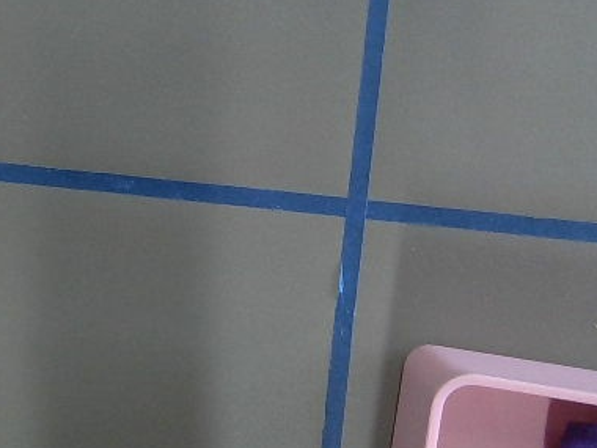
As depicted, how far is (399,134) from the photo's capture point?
0.376m

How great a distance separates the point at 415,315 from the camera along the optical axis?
38.1cm

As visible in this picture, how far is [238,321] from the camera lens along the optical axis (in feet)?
1.241

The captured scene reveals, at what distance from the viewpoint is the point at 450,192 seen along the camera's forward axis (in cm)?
37.9

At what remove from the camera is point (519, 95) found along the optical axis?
0.377 metres

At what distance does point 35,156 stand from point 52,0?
82 millimetres

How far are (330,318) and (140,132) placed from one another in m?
0.138

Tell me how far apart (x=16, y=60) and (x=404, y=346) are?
251mm

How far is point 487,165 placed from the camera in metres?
0.379

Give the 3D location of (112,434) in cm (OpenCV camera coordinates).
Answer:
(-9.8, 11.0, 37.9)

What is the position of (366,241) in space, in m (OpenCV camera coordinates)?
(0.035, 0.009, 0.378)

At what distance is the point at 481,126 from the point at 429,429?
0.166 m

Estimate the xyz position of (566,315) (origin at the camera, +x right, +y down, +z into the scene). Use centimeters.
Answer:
(13.5, 4.6, 38.4)

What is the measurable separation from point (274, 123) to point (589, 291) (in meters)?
0.181

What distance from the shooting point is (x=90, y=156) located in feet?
1.217

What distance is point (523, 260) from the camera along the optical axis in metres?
0.382

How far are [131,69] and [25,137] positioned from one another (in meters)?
0.066

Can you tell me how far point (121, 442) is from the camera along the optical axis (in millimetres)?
380
